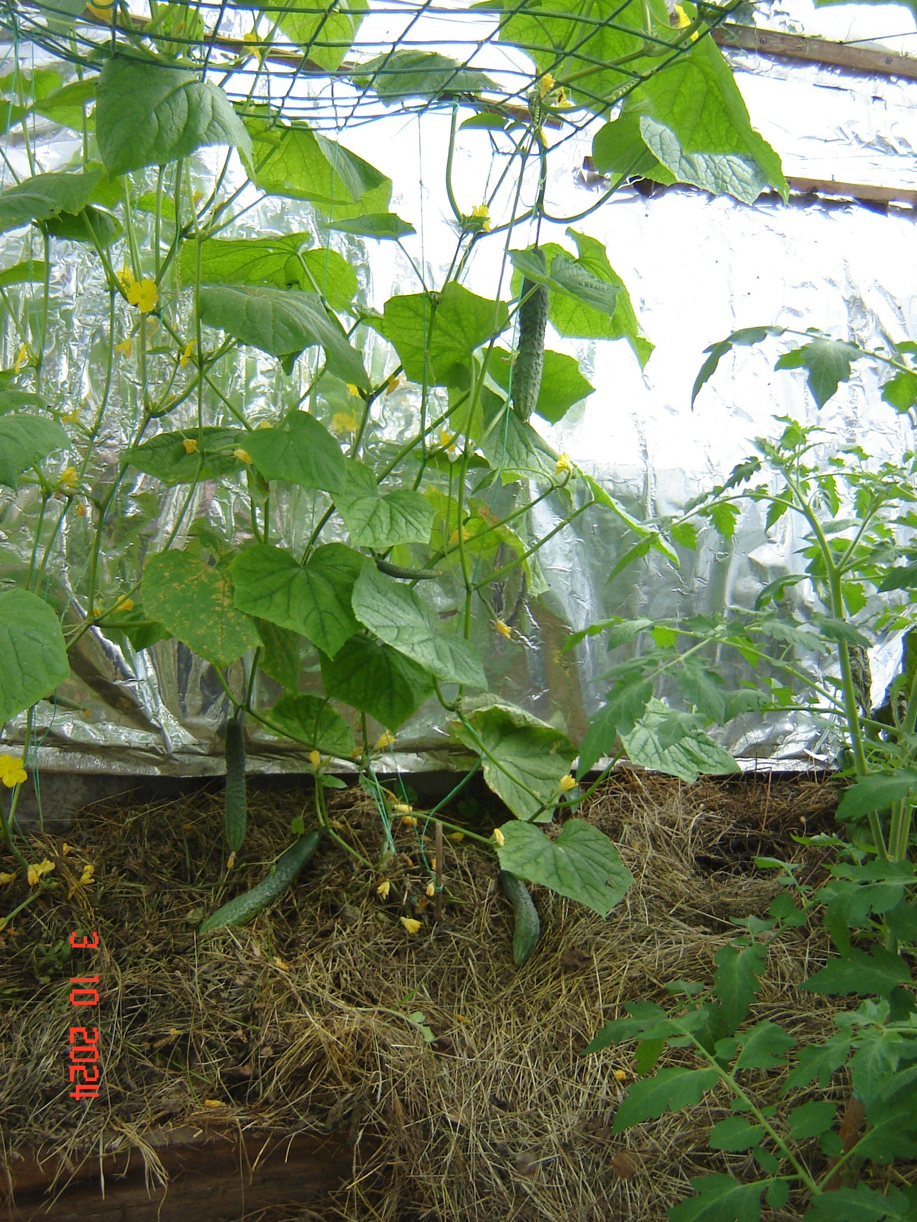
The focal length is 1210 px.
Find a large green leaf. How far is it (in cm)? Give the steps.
Position in the image: (271, 265)
Opposite edges: (181, 255), (356, 276)
Size in pixels = sqrt((356 - 181)**2 + (276 - 255)**2) = 176 px
Physical size ~ 20.1 cm
Distance from the camera = focal length * physical size / size in pixels = 1210 * 20.1 / 176 = 138.2 cm
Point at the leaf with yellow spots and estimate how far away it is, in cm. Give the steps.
Position in the image: (197, 606)
Opposite edges: (149, 557), (243, 653)
Size in pixels = sqrt((243 - 149)**2 + (653 - 557)**2) = 134 px
Physical size ~ 13.7 cm
Distance from the camera = focal length * physical size / size in pixels = 1210 * 13.7 / 134 = 123.7 cm
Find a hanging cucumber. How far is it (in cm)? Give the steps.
Position in the image: (529, 345)
Opposite edges: (522, 419), (539, 250)
Size in pixels = sqrt((539 - 522)**2 + (419 - 250)**2) = 170 px
Physical size ~ 18.3 cm
Distance from the camera = focal length * physical size / size in pixels = 1210 * 18.3 / 170 = 130.3 cm
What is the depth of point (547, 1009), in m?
1.388
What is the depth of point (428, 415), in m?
1.660
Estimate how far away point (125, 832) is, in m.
1.556
